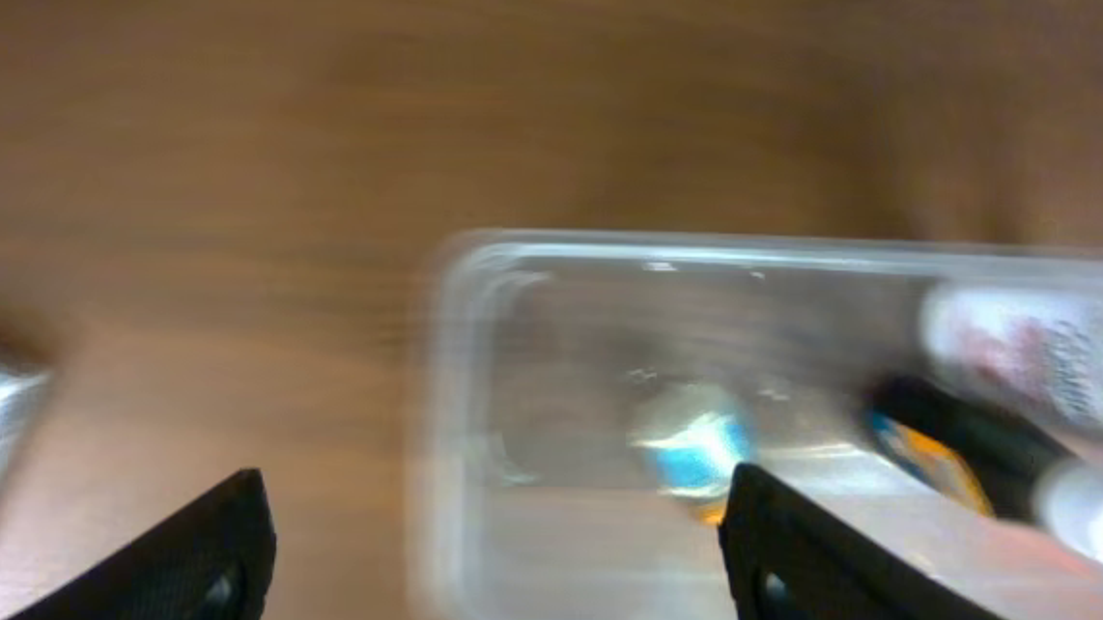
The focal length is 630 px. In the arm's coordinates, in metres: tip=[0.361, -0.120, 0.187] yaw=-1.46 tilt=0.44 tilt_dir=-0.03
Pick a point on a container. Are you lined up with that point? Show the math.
Container: at (582, 315)
Spot straight below the gripper: (474, 341)
Offset right in the picture ~ 0.051 m
Offset up in the picture ~ 0.011 m
Picture right, in the arm's axes = (cos(yaw), sin(yaw)) = (cos(-1.46), sin(-1.46)) = (0.111, -0.994)
Picture up, in the arm's axes = (-sin(yaw), cos(yaw)) = (0.994, 0.111)
Move = offset right * picture right + offset up * picture up = 0.051 * (0.111, -0.994) + 0.011 * (0.994, 0.111) = (0.017, -0.049) m
Target = tip + move = (0.361, -0.120) + (0.017, -0.049) = (0.378, -0.169) m
Length of the move = sqrt(0.017**2 + (-0.049)**2) = 0.052 m
Lined up (within 0.02 m)? 0.052 >= 0.02, so no
